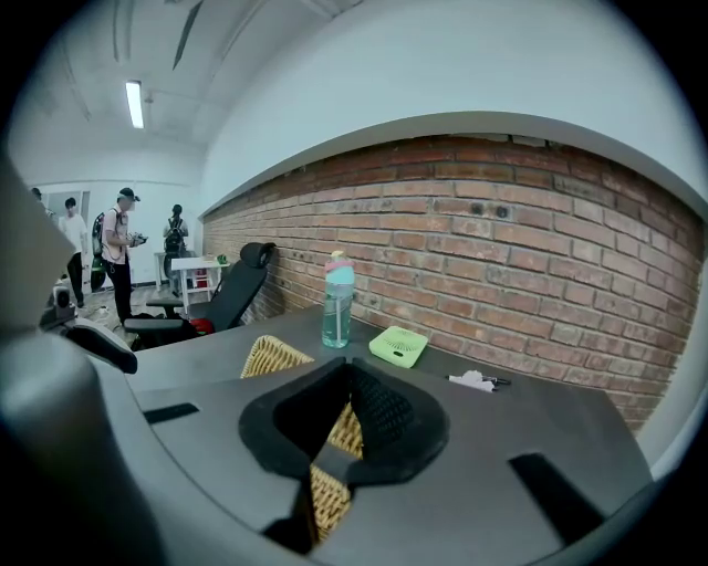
far object the surface at column 415, row 130 vs the surface at column 362, row 316	the surface at column 362, row 316
the surface at column 242, row 248 camera depth	1.011 m
distance the surface at column 467, row 220 to the surface at column 242, row 248	1.226 m
